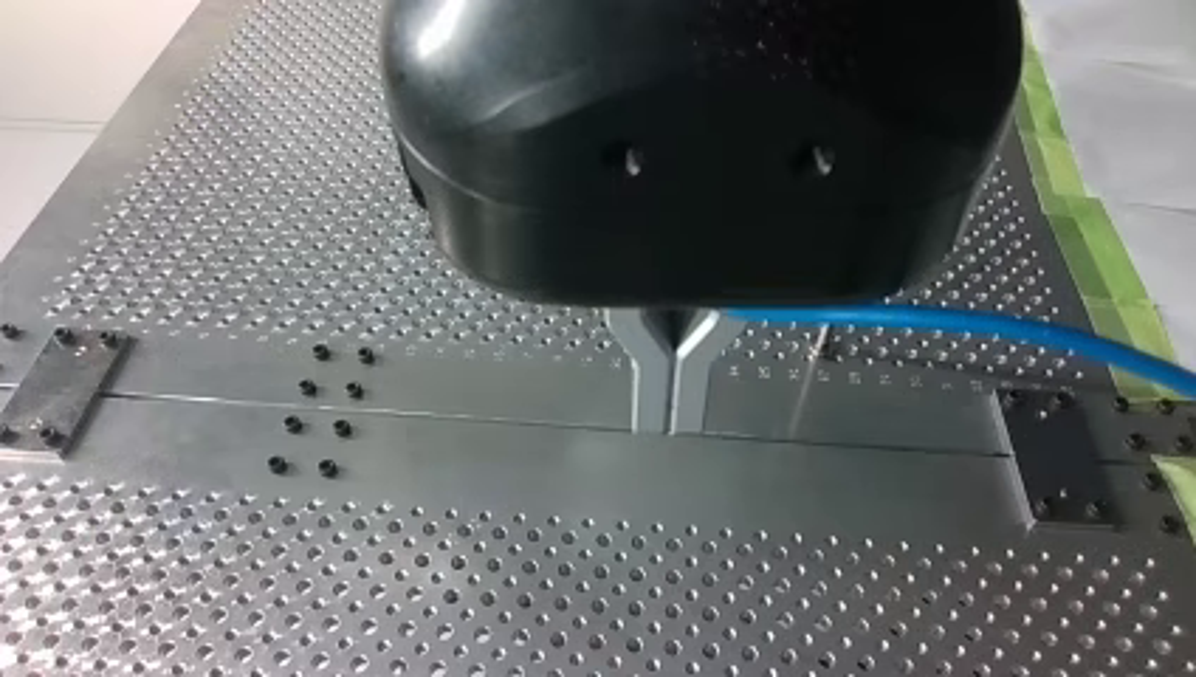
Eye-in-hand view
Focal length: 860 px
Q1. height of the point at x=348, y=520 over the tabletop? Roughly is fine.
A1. about 0 cm

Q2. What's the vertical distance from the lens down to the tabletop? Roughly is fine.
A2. about 44 cm

